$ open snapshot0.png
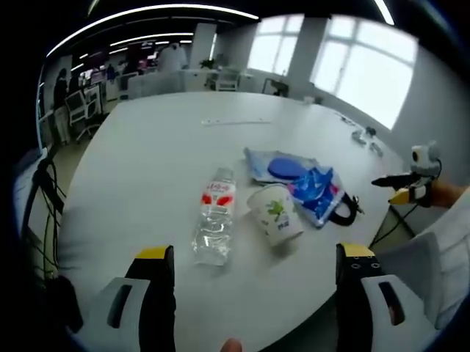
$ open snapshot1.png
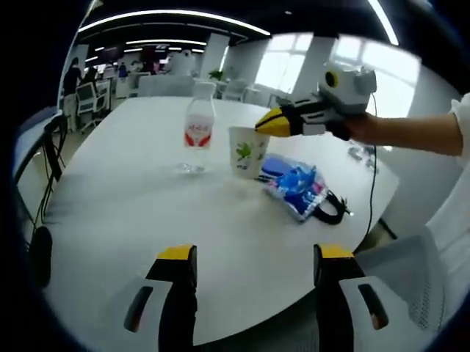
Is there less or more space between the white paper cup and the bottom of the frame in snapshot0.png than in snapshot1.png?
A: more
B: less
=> B
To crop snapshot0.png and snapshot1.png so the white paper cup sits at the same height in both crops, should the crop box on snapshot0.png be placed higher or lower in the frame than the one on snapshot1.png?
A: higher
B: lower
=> B
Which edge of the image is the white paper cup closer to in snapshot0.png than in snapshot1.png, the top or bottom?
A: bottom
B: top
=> A
